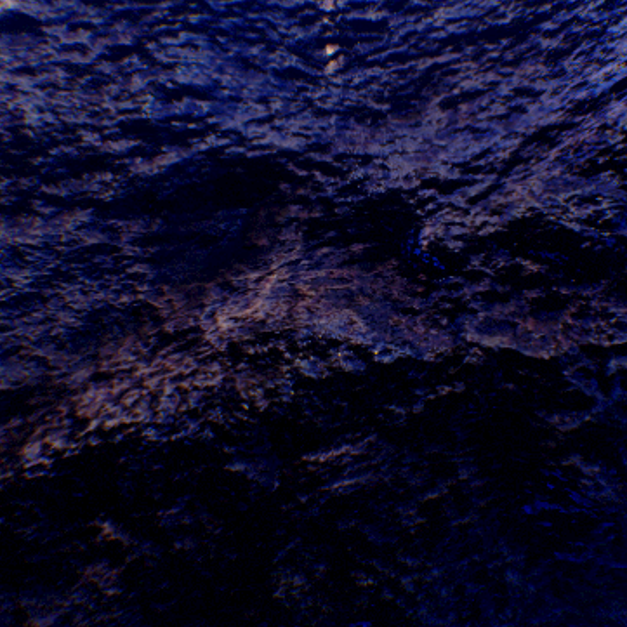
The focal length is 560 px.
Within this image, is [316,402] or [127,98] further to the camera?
[127,98]

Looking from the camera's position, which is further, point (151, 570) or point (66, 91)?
point (66, 91)

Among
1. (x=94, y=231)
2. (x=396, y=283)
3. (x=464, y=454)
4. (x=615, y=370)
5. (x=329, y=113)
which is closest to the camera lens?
(x=615, y=370)

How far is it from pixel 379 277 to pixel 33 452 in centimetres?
122

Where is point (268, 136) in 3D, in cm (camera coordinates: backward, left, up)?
(-226, 18, 73)

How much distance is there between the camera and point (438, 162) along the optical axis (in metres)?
2.01

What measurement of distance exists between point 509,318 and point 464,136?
77cm

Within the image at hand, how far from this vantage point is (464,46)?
2.24m

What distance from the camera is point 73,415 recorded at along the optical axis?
72.8 inches

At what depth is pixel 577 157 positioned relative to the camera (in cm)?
168

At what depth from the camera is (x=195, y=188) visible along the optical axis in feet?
7.16

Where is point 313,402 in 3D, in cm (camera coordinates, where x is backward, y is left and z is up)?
(-180, -1, -28)

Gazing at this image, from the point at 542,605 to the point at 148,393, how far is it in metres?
1.46

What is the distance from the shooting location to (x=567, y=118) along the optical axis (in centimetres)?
180

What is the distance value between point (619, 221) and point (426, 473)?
0.98m

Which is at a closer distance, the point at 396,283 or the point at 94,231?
the point at 396,283

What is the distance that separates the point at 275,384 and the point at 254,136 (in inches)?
41.8

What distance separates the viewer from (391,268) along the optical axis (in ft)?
6.51

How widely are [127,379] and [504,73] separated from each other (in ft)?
5.91

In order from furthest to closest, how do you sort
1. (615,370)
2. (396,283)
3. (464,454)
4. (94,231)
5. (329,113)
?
(329,113), (94,231), (396,283), (464,454), (615,370)

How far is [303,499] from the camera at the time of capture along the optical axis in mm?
1764

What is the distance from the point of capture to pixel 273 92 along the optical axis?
240 cm

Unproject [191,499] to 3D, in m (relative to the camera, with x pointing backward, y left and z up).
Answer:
(-1.76, 0.36, -0.56)
